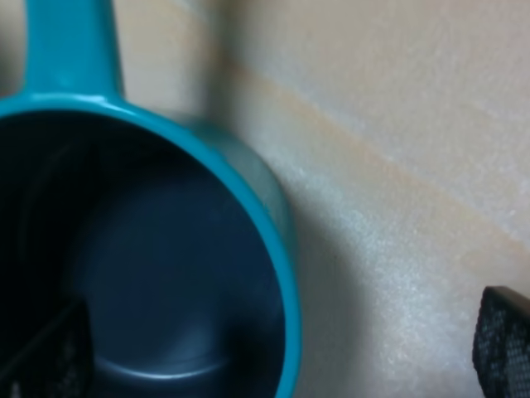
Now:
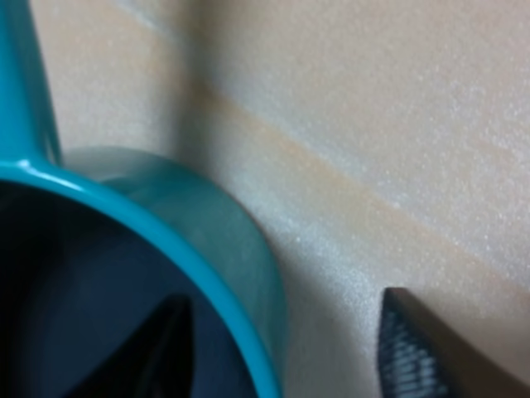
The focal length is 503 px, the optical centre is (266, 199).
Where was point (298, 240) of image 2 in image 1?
[307, 187]
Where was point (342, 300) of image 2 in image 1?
[344, 239]
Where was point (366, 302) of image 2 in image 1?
[365, 239]
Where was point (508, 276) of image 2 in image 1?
[484, 218]
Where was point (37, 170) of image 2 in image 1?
[111, 104]
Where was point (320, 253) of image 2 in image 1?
[325, 198]
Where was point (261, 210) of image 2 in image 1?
[276, 161]
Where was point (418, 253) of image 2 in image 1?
[409, 198]
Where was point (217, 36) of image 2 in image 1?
[241, 14]
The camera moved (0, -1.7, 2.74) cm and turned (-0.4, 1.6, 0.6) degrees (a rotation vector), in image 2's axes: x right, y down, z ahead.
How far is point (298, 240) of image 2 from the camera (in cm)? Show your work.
In image 1: (307, 187)
Lens distortion: small
Corrected for the turn = (307, 187) rotated by (0.4, -1.6, -0.6) degrees = (293, 183)
Disparity in y = 183 − 240 = -57 px
Pixels from centre = 183 − 199 = -16 px
Depth = (focal length × move down − pixels from centre × move ahead) ÷ disparity = (503 × (-1.7) − (-16) × 2.74) ÷ (-57) = (-855.1 − (-43.84)) ÷ (-57) = -811.26 ÷ (-57) = 14.2 cm
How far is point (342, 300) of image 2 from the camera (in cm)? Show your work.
In image 1: (344, 239)
Lens distortion: small
Corrected for the turn = (344, 239) rotated by (0.4, -1.6, -0.6) degrees = (330, 235)
Disparity in y = 235 − 300 = -65 px
Pixels from centre = 235 − 199 = 36 px
Depth = (focal length × move down − pixels from centre × move ahead) ÷ disparity = (503 × (-1.7) − 36 × 2.74) ÷ (-65) = (-855.1 − 98.64) ÷ (-65) = -953.74 ÷ (-65) = 14.7 cm
